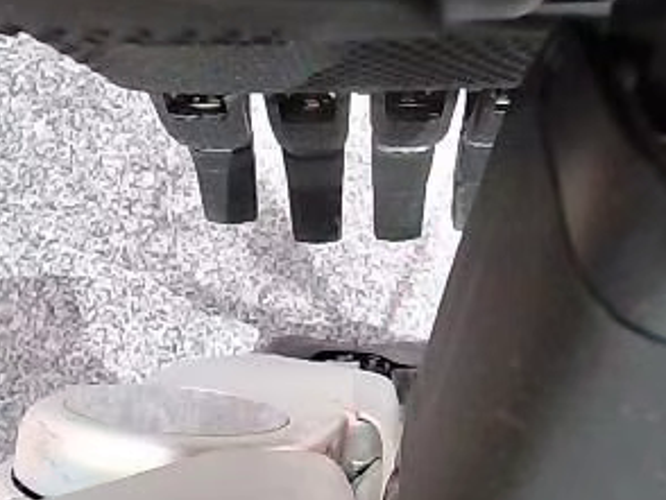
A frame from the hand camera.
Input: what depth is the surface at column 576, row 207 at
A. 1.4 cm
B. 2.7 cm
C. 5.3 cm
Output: C. 5.3 cm
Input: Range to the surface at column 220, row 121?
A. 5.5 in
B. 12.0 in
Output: A. 5.5 in
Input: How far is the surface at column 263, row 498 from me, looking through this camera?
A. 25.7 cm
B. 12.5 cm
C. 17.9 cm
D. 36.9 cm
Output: B. 12.5 cm
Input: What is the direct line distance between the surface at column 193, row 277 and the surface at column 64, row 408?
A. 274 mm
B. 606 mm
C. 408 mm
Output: A. 274 mm
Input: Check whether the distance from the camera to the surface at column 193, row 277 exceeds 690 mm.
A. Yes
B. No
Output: B. No
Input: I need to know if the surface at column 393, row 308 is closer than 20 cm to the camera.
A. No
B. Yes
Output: A. No
